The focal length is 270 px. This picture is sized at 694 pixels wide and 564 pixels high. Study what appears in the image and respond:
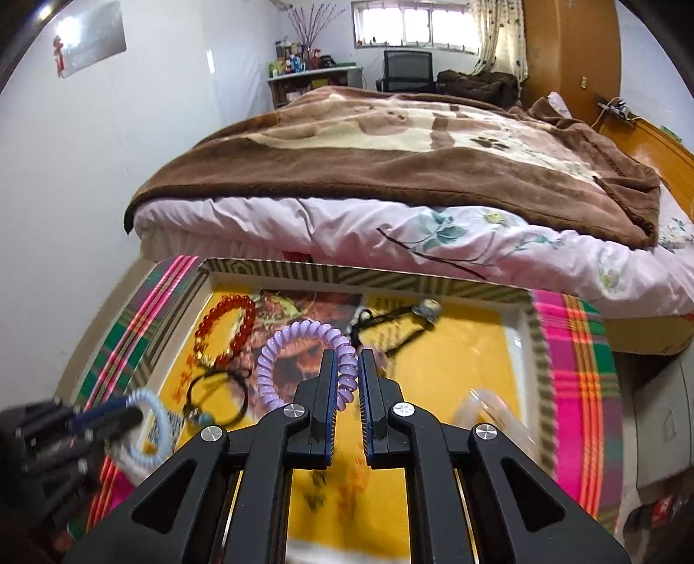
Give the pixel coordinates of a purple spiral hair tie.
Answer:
[278,360]

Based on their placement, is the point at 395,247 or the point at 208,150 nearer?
the point at 395,247

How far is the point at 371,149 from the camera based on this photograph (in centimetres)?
61.5

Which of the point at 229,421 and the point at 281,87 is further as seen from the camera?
the point at 281,87

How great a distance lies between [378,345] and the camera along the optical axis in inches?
8.29

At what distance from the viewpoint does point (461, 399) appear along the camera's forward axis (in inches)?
6.81

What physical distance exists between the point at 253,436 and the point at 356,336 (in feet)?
0.52

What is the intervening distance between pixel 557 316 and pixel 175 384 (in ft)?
1.24

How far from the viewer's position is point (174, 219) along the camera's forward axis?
49.5 centimetres

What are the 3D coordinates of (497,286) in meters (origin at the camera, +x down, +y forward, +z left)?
(-0.005, 0.201, -0.129)

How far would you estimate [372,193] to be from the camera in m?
0.46

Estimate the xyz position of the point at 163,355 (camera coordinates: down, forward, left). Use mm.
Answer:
(60, 206, 172)

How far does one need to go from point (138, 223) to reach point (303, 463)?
74.6 centimetres

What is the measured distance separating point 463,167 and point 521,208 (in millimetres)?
187

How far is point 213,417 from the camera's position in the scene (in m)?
0.17

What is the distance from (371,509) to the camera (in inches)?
5.09

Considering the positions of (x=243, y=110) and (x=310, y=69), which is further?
(x=310, y=69)

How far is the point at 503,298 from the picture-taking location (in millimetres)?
206
